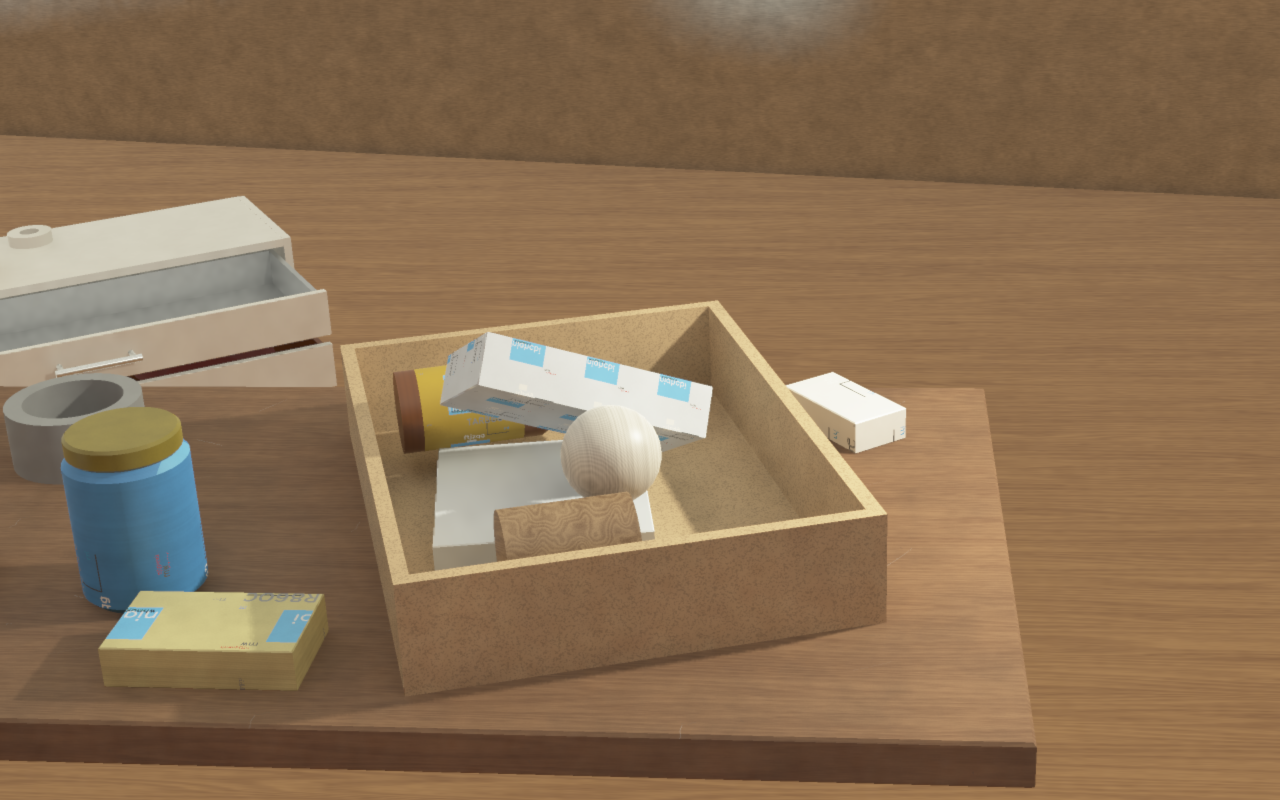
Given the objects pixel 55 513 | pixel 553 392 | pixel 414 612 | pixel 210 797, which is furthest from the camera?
pixel 210 797

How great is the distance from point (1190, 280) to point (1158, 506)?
112.2 centimetres

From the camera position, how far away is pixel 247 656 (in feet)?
3.68

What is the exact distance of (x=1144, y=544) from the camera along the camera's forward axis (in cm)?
295.7

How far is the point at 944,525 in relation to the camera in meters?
1.29

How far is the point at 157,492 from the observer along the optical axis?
1195 mm

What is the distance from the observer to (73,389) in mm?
1480

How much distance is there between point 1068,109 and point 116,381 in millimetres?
3550

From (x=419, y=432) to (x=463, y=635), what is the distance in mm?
287

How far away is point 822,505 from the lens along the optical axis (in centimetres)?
124.4

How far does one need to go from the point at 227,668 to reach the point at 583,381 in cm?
30.4

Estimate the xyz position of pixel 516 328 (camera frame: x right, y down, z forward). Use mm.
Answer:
(-96, -56, 1465)

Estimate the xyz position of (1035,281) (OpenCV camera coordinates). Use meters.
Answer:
(0.858, -0.257, 4.091)

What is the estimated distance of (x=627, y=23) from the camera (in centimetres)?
491.0

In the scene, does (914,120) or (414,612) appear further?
(914,120)

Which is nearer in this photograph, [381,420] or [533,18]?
[381,420]

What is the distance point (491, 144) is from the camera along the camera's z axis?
5.17 meters
